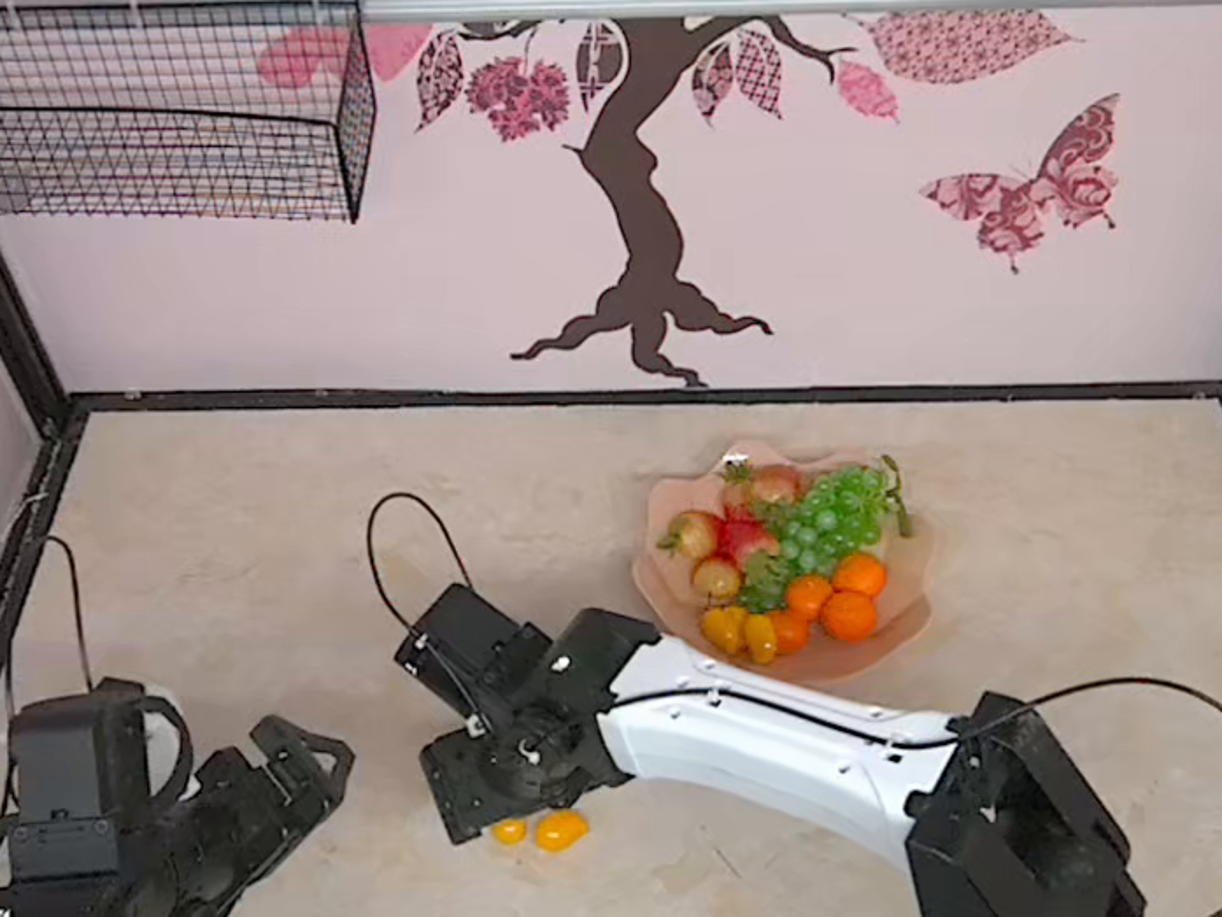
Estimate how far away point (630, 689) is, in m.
0.65
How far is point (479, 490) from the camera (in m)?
1.16
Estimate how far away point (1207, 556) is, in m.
1.12
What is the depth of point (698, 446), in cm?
120.5
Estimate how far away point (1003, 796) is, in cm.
61.1
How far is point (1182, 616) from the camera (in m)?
1.08
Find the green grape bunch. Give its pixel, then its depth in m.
(840, 514), 1.044 m
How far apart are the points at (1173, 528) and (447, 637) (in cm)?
73.2
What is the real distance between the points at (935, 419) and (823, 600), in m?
0.27
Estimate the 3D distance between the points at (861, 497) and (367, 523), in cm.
45.7
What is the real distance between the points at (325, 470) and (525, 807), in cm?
47.7
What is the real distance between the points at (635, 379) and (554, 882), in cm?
52.1
